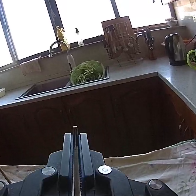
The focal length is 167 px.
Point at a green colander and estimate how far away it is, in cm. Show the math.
Position in the image: (87, 71)
Opposite edges: (70, 75), (105, 67)
Apparent size = sqrt((105 - 70)^2 + (75 - 67)^2) = 36 px
Actual size ≈ 30.8 cm
Distance from the camera = focal length * actual size / apparent size = 167 * 30.8 / 36 = 142.9 cm
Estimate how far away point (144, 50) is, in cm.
134.1
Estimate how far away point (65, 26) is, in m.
1.713
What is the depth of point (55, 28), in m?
1.723
